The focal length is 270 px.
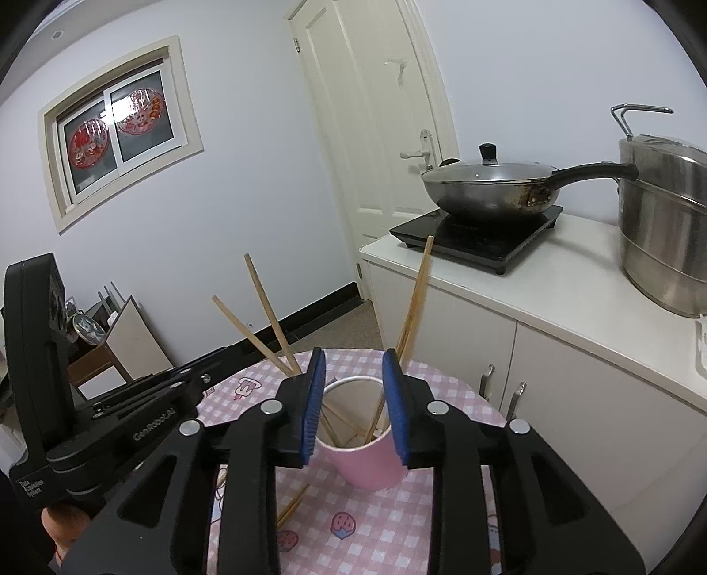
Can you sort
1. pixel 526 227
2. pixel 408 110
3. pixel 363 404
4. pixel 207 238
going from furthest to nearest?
pixel 207 238
pixel 408 110
pixel 526 227
pixel 363 404

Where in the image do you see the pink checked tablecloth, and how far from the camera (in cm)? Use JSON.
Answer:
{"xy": [374, 522], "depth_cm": 19.5}

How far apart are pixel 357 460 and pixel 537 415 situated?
34.4cm

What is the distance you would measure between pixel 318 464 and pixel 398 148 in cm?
109.2

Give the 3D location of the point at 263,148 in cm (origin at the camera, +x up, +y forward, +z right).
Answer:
(79.3, 134.8, -50.7)

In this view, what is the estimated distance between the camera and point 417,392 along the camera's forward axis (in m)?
0.090

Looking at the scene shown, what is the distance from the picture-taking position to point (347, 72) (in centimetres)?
97.4

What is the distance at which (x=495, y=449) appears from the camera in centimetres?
6.3

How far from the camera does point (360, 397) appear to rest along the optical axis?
0.249m

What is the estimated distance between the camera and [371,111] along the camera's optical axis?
1011 millimetres

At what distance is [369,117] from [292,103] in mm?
617

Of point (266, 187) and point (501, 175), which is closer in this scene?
point (501, 175)

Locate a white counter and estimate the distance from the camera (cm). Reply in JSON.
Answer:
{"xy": [553, 288], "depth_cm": 32.9}

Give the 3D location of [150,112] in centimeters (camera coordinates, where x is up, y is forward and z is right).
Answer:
(101.6, 99.1, -116.3)

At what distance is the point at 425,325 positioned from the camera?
0.523 metres

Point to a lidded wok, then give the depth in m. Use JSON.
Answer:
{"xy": [491, 185], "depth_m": 0.388}

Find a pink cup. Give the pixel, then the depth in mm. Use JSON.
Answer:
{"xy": [366, 460], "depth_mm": 187}

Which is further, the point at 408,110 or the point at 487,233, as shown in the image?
the point at 408,110

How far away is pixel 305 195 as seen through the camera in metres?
1.564

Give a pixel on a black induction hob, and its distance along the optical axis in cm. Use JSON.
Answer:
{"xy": [478, 230], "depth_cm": 47.5}

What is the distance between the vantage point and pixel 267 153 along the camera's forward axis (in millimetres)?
1371

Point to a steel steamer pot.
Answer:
(663, 221)

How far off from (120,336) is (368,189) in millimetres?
1365
